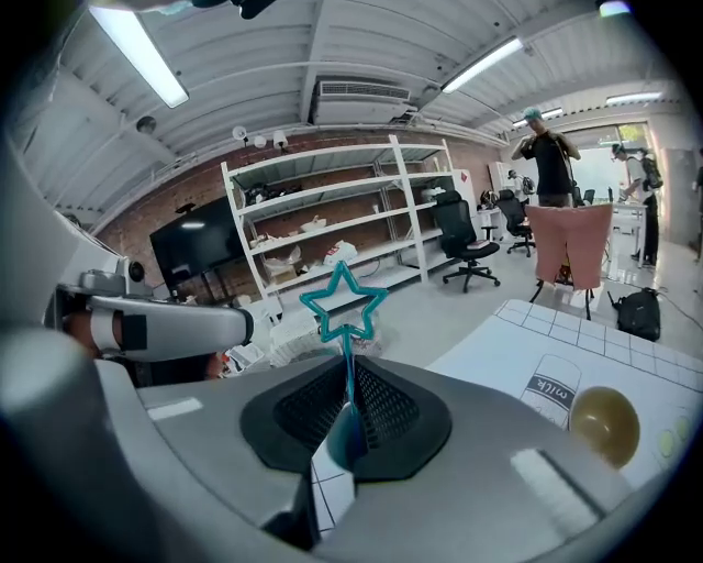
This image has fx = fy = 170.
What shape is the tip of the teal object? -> A five-pointed star outline
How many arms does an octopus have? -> Eight arms
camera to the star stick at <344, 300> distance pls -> roughly 1.88 m
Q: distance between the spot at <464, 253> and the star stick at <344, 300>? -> roughly 1.40 m
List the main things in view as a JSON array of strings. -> ["robot gripper", "teal star-tipped stick", "white shelving unit", "black screen", "office chairs", "people", "pink cloth", "black backpack", "yellowish-brown round object", "table with printed drawings", "air conditioner", "ceiling lights"]
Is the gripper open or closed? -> The gripper is closed around a teal stick.
